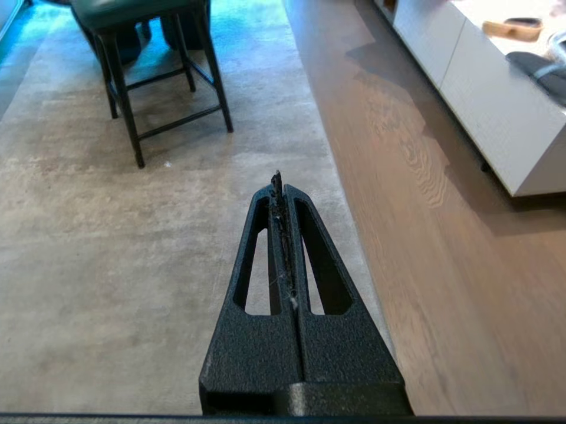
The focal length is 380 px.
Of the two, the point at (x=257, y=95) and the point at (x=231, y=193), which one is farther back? the point at (x=257, y=95)
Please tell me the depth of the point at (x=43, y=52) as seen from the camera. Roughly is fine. about 2.0 m
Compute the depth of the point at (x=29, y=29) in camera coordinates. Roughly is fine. about 2.2 m
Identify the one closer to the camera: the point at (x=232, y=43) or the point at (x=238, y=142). the point at (x=238, y=142)
